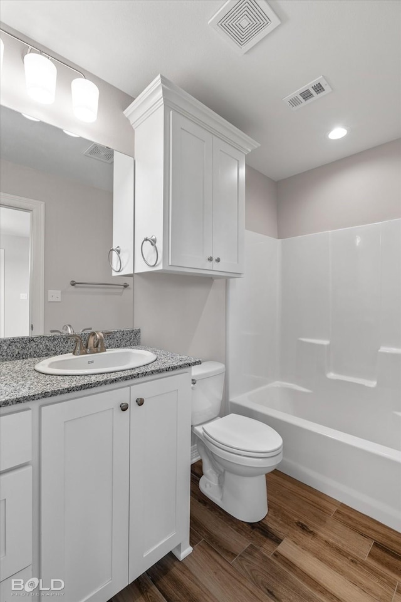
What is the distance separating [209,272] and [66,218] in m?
0.84

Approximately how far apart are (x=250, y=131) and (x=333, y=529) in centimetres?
262

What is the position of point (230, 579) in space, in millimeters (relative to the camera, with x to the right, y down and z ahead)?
(135, 1234, 1260)

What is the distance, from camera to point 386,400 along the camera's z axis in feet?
7.10

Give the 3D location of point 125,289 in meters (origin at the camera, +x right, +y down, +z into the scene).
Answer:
(-0.44, -0.07, 1.68)

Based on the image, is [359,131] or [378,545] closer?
[378,545]

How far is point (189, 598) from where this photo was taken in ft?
3.85

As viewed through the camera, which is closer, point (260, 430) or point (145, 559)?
point (145, 559)

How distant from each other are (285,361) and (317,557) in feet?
5.17

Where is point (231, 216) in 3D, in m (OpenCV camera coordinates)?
(0.21, -0.56, 1.89)

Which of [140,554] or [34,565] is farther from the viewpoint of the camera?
[140,554]

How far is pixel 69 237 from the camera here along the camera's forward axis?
1.47 m

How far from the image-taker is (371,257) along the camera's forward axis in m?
2.28

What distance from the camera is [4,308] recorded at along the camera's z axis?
51.3 inches

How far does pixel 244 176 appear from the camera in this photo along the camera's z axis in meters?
1.98

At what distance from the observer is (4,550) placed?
2.75ft

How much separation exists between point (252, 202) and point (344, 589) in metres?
2.59

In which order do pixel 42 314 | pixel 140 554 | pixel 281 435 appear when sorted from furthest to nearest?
pixel 281 435
pixel 42 314
pixel 140 554

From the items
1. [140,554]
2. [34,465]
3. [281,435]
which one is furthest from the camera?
[281,435]

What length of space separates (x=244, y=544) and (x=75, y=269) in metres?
1.65

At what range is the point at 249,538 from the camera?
148cm

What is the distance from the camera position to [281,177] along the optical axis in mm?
2879

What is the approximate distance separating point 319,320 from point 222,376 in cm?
114
